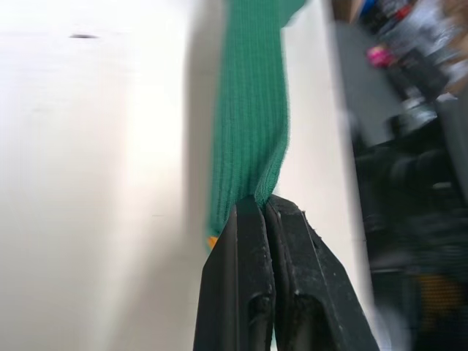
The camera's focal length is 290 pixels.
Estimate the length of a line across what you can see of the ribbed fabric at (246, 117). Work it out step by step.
True size ≈ 3.1 cm
Edges: (215, 115), (288, 121)
Size in the image = √((288 - 215)² + (121 - 115)²) = 73 px
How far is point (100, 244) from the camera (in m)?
0.109
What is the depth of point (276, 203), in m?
0.082
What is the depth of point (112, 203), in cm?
11.6
